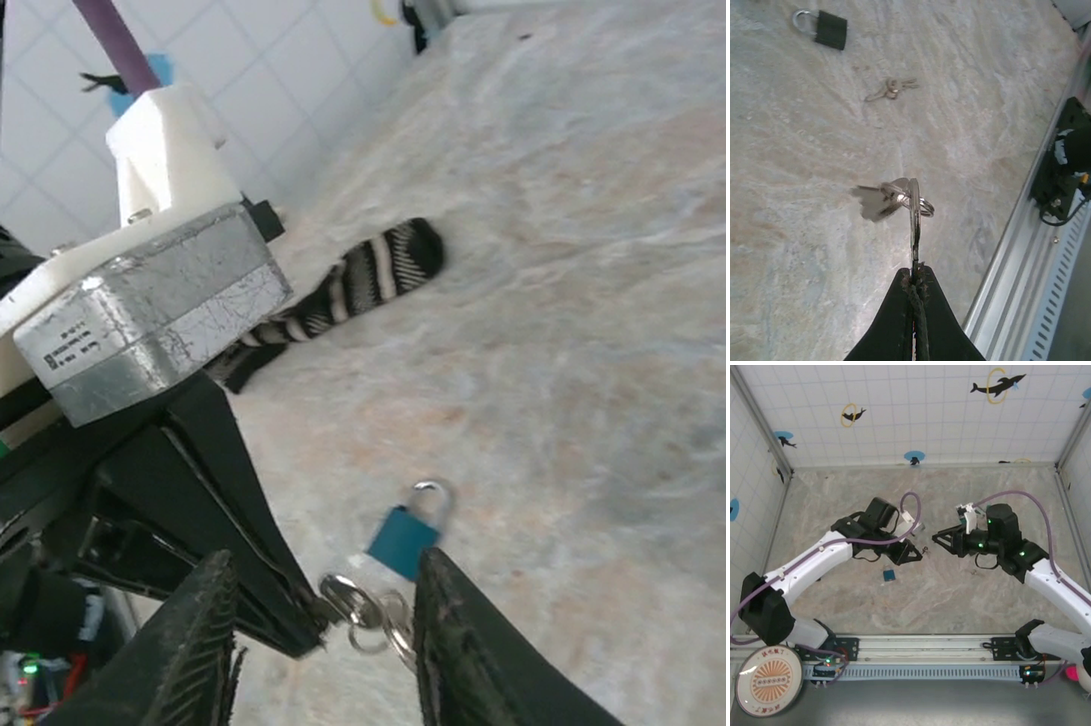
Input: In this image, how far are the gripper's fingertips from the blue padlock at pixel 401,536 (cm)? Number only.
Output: 28.4
